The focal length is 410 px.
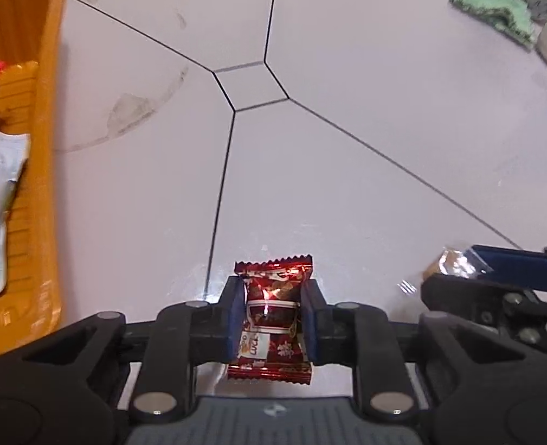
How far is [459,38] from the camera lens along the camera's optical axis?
1.289 ft

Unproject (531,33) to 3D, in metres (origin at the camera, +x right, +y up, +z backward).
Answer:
(0.339, 0.238, -0.407)

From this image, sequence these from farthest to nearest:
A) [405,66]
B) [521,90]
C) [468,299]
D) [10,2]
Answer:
[521,90] > [405,66] > [10,2] > [468,299]

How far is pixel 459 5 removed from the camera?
1.411 ft

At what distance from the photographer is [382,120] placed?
0.300m

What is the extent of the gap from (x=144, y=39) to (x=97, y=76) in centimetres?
5.6

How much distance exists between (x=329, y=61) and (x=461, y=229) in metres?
0.177

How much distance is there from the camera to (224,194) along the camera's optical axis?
0.246m

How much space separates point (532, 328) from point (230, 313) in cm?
10.4

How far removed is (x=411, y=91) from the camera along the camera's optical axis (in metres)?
0.325

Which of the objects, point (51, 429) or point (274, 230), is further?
point (274, 230)

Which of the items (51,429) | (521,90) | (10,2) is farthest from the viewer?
(521,90)

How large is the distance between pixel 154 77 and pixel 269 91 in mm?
89

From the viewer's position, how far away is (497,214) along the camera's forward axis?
0.907ft

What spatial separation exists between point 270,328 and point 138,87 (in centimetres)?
21.3

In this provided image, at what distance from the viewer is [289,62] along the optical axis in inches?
12.41

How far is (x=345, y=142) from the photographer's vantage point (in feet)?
0.928

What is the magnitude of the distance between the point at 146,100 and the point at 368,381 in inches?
10.16

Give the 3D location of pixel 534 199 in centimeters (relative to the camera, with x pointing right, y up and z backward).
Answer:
(22.2, 1.5, -29.2)

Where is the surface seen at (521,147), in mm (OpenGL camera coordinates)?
(231, 65, -320)

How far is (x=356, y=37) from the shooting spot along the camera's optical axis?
0.351 m

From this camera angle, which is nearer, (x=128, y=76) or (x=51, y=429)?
(x=51, y=429)

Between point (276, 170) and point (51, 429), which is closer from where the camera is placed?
point (51, 429)
